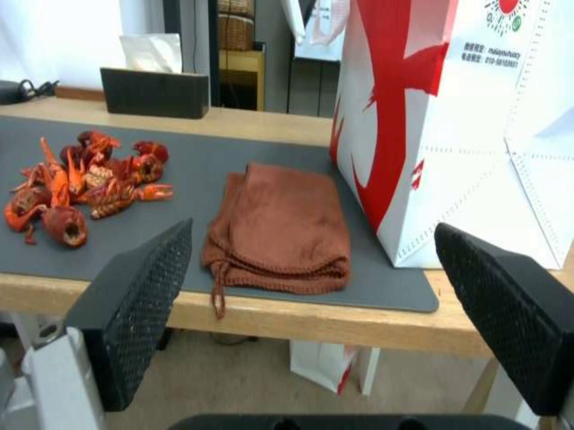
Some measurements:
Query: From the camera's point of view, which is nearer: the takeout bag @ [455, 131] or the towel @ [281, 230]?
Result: the takeout bag
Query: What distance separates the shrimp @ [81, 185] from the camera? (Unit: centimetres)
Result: 36.1 centimetres
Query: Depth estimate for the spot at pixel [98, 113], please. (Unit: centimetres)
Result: 73.5 centimetres
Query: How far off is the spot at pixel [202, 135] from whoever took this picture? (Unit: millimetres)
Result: 652 millimetres
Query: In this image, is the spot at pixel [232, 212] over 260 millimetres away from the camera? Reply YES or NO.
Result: YES
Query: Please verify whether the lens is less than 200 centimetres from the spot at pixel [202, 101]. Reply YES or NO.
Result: YES
